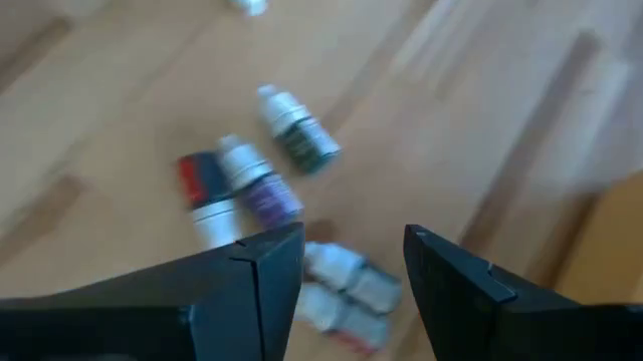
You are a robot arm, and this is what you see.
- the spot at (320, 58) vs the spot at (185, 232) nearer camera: The spot at (185, 232)
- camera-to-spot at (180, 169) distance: 5.7 in
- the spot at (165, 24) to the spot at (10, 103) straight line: 3.1 in
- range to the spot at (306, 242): 6.4 in
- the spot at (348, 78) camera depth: 7.0 in
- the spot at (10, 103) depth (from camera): 5.8 in
